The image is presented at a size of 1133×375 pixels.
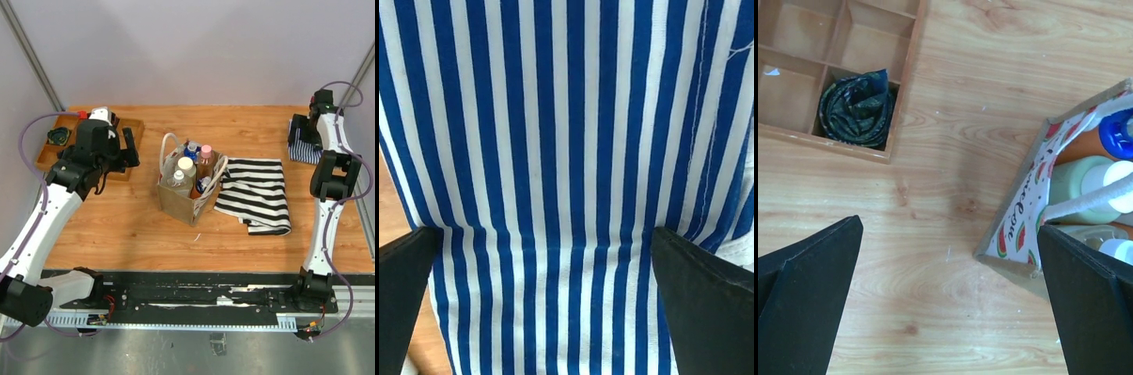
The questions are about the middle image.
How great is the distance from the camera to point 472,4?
0.112 m

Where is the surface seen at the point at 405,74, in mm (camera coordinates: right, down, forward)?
(-53, -38, 120)

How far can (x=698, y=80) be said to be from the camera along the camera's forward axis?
119mm

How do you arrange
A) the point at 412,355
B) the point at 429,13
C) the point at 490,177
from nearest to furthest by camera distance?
the point at 429,13 < the point at 490,177 < the point at 412,355

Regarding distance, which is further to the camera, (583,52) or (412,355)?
(412,355)

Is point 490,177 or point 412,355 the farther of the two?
point 412,355

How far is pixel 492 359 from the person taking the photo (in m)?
0.164

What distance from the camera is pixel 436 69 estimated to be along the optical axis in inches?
4.69

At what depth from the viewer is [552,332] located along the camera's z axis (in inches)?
6.29

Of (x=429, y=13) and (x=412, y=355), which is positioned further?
(x=412, y=355)

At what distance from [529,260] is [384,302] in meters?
0.057

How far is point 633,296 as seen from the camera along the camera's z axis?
0.151 m

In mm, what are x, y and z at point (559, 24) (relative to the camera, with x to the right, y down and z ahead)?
(-2, -51, 113)

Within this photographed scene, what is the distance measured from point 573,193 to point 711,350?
67 mm

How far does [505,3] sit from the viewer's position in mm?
111

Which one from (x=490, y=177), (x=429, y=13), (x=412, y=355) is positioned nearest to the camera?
(x=429, y=13)

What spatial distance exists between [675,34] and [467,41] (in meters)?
0.066

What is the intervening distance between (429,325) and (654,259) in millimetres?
117

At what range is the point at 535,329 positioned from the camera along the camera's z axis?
0.524 ft

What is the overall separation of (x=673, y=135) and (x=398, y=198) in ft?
0.368

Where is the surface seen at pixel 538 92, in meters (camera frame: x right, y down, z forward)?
(-0.009, -0.032, 0.122)

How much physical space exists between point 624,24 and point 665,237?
2.91 inches

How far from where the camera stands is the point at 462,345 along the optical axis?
162 mm
